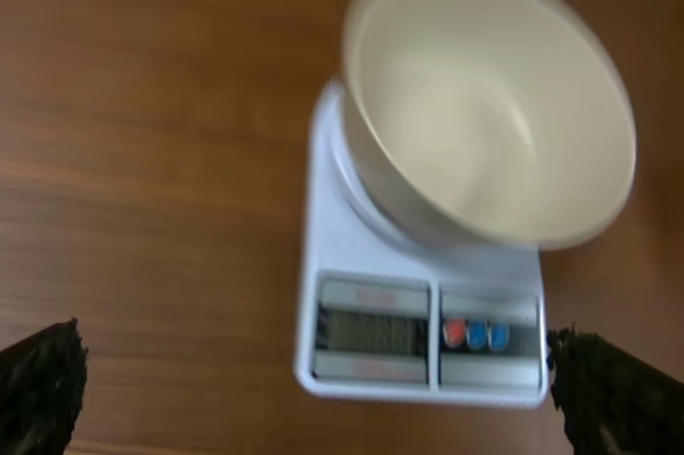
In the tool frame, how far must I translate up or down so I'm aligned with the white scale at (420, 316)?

125 mm down

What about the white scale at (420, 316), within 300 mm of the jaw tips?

yes

